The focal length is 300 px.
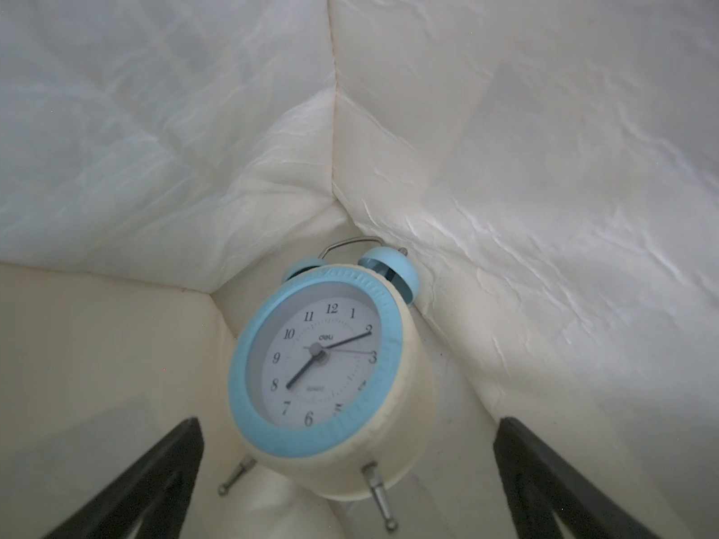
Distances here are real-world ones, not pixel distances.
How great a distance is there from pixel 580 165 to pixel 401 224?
85 millimetres

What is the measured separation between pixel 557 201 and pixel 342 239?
0.414ft

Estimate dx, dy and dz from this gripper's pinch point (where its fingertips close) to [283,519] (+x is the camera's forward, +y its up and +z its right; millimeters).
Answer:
(41, -57, -32)

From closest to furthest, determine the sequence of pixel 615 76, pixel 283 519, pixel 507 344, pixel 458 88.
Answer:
pixel 615 76, pixel 458 88, pixel 283 519, pixel 507 344

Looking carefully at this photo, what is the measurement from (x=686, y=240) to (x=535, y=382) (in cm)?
9.4

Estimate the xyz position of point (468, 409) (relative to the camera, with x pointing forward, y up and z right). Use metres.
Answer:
(0.178, -0.076, 0.063)

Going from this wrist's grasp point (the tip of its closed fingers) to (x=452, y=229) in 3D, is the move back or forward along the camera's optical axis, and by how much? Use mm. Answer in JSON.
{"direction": "forward", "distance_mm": 52}

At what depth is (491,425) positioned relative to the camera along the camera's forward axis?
176 millimetres

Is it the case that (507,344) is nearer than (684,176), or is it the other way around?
(684,176)

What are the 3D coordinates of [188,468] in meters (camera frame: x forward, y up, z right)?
(0.086, -0.054, -0.049)

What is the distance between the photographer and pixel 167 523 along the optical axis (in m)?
0.08

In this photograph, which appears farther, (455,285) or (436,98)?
(455,285)

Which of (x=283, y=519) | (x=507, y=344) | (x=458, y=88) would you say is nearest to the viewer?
(x=458, y=88)

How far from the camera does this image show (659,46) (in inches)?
2.72

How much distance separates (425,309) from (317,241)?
82 mm

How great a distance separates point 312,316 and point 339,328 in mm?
16

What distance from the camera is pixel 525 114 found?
98 millimetres

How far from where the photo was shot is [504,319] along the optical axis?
159mm

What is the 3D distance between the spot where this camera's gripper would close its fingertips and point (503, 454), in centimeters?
4.8

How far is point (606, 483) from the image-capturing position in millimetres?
150

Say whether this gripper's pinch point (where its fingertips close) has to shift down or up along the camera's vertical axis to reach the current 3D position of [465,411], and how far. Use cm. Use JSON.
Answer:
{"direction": "down", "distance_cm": 2.8}

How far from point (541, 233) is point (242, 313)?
0.16m

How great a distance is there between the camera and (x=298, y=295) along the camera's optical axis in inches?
5.85

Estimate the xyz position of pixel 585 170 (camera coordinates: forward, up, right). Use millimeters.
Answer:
(97, 29, 71)

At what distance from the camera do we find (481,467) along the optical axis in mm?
170

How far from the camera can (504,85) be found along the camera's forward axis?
9.6cm
